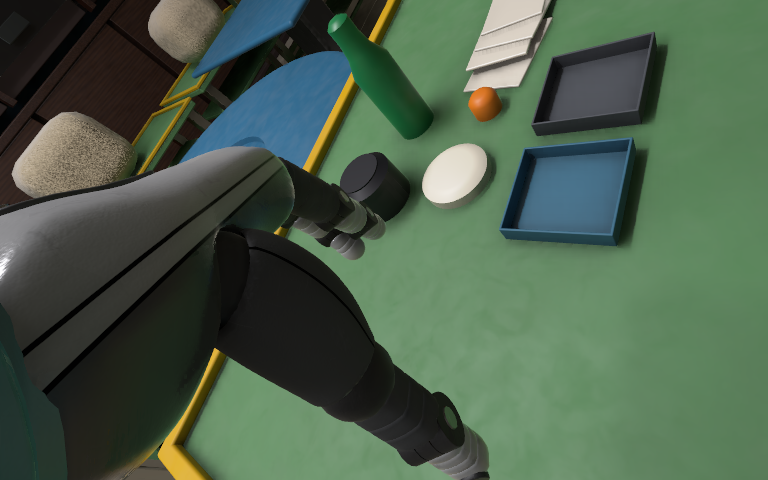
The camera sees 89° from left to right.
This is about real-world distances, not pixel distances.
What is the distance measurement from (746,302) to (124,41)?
13.036ft

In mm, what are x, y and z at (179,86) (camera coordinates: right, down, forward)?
(-1363, -1023, 2622)

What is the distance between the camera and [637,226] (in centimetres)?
33.1

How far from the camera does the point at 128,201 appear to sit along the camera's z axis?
0.069 meters

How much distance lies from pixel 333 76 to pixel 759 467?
99.5cm

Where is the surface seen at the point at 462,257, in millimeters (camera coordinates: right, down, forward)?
(84, 19, 421)

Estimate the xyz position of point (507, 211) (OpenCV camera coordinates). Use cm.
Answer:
(12.3, -2.8, 39.3)

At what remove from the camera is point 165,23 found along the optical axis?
89.51 inches

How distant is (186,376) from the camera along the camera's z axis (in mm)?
67

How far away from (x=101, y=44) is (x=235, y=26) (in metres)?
1.689

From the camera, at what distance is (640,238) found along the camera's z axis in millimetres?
325

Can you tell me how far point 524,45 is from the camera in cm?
50.4

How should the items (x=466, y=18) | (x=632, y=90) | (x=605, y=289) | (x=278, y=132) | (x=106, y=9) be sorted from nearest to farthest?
(x=605, y=289) < (x=632, y=90) < (x=466, y=18) < (x=278, y=132) < (x=106, y=9)

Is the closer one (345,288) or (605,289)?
(345,288)

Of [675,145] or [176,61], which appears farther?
[176,61]

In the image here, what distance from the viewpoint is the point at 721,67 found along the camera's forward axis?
0.353 m

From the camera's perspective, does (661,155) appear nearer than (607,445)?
No

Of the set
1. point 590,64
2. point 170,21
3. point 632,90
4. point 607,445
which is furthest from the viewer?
point 170,21

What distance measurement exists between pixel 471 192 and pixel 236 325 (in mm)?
391

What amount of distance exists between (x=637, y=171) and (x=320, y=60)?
0.949 meters

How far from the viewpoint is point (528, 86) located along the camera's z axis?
48.4cm

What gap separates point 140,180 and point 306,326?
0.049 m

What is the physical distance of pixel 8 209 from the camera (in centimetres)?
6.3
